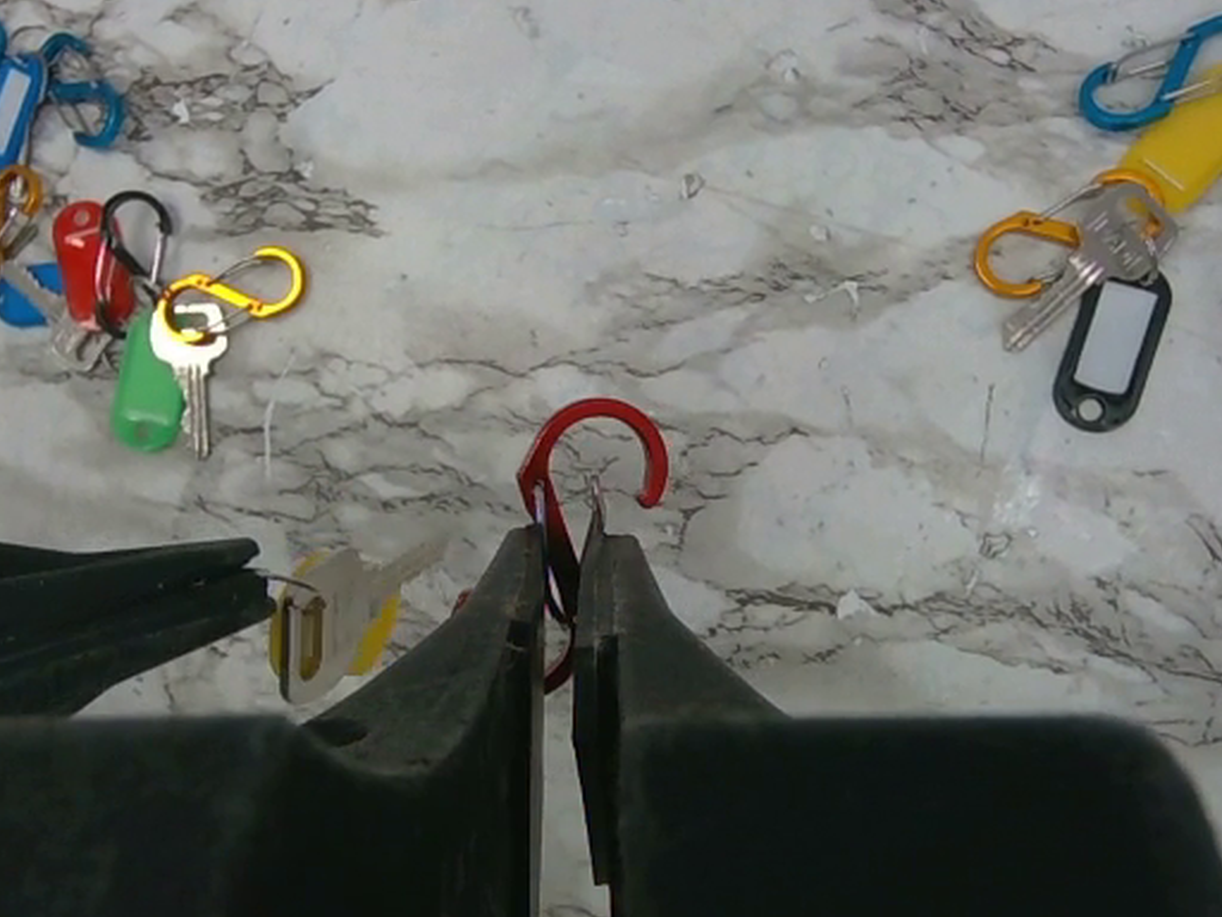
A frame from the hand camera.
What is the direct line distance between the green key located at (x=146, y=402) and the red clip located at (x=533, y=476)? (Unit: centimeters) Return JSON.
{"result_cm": 22.3}

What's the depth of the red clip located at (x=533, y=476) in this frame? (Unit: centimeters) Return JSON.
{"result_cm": 14.6}

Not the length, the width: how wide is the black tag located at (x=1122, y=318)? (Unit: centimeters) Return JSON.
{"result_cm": 2.2}

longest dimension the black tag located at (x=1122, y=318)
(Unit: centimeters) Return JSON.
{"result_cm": 4.3}

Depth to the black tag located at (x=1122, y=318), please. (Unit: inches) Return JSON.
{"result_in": 10.1}

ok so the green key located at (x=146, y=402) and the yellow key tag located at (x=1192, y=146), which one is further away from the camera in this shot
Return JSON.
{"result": "green key"}

